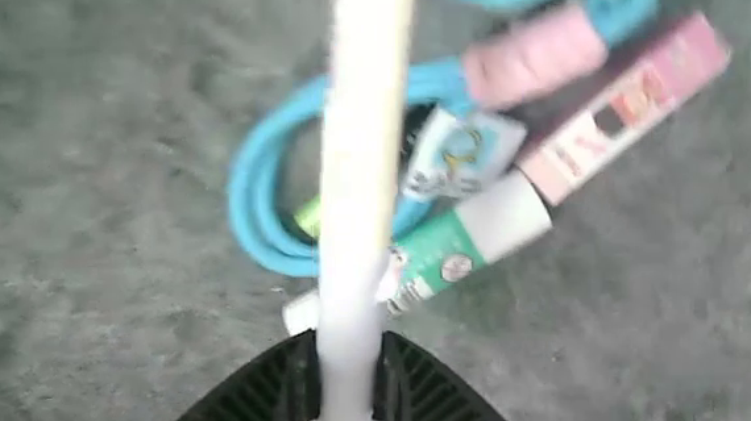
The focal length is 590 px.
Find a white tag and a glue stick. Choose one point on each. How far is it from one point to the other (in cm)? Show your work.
White tag: pixel (460, 157), depth ~ 17.3 cm
Glue stick: pixel (503, 217), depth ~ 16.7 cm
Offset across the image ~ 2.1 cm
Depth offset = 17.3 - 16.7 = 0.6 cm
Distance = sqrt(offset across the image**2 + depth offset**2) = sqrt(2.1**2 + 0.6**2) = 2.2 cm
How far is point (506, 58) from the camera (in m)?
0.16
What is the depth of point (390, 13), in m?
0.09
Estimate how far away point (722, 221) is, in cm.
18.7
